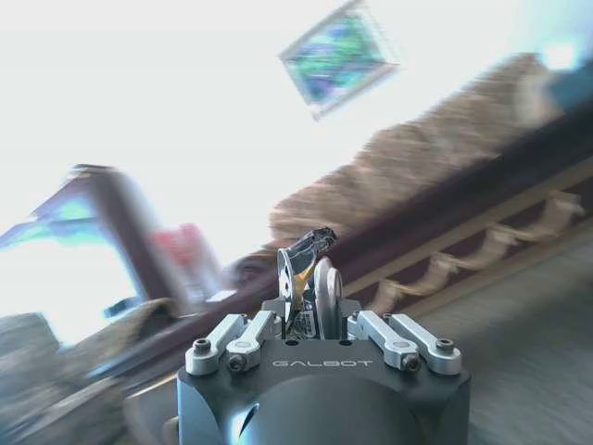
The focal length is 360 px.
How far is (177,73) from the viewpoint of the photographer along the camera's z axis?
7.232 ft

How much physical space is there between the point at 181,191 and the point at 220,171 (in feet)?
1.015

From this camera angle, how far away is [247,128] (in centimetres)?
219.0

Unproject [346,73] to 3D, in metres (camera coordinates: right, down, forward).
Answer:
(0.303, -0.841, 2.005)

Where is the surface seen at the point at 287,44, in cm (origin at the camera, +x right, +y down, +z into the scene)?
(-2.7, -103.7, 206.6)

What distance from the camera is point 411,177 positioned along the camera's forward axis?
69.17 inches

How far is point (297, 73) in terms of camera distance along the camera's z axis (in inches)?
81.61

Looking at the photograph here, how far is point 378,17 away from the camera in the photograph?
6.392ft

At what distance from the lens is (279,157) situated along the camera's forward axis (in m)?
2.185

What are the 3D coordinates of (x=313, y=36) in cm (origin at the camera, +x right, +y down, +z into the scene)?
(12.0, -106.2, 203.1)

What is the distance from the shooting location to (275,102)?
2128mm

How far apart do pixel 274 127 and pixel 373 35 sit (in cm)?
73.6

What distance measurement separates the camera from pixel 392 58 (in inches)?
76.97

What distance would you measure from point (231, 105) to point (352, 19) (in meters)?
0.836

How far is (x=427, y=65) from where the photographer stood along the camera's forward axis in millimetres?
1929
